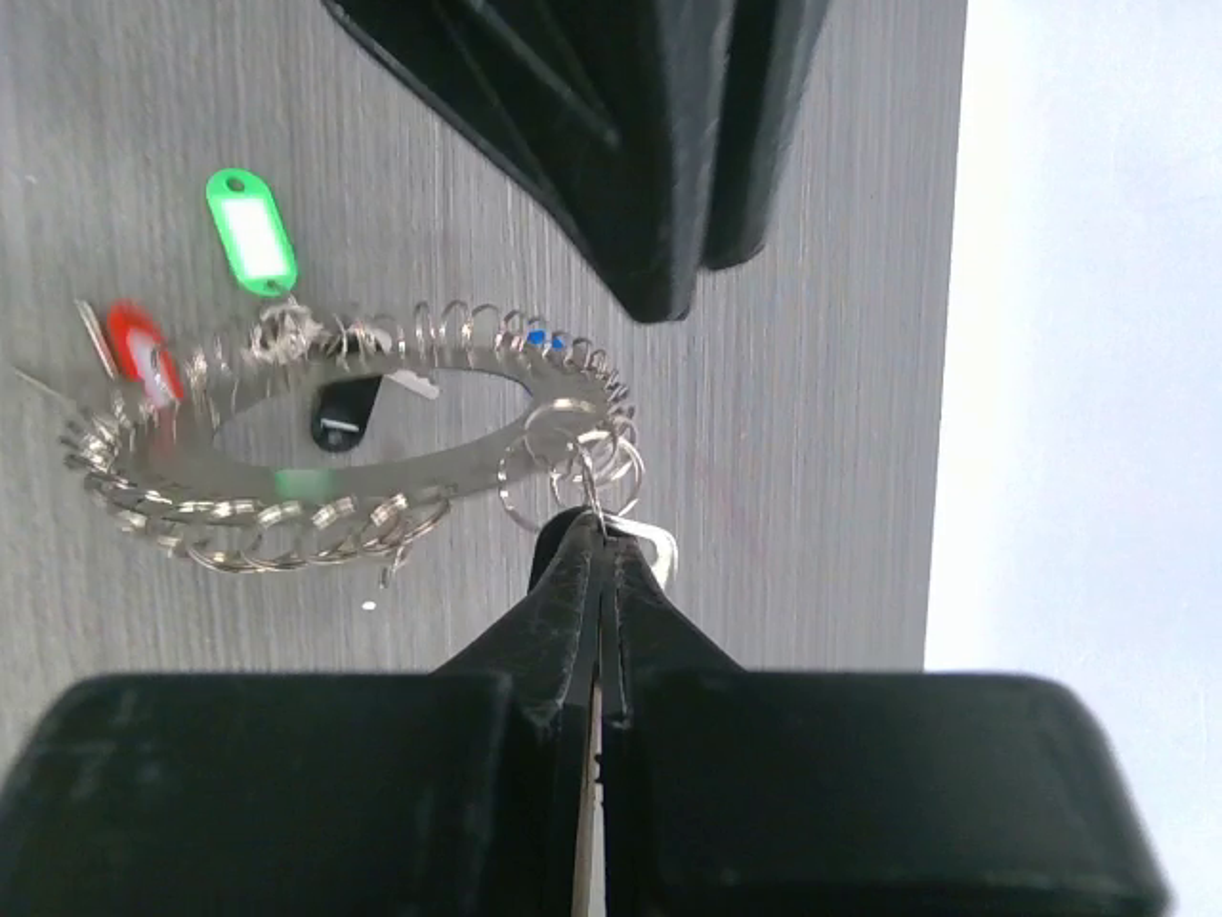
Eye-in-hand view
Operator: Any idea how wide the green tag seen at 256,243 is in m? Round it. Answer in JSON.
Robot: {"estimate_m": 0.02}
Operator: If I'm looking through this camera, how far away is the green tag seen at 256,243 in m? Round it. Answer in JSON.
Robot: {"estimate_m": 0.27}
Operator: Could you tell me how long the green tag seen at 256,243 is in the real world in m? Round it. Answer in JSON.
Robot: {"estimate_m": 0.05}
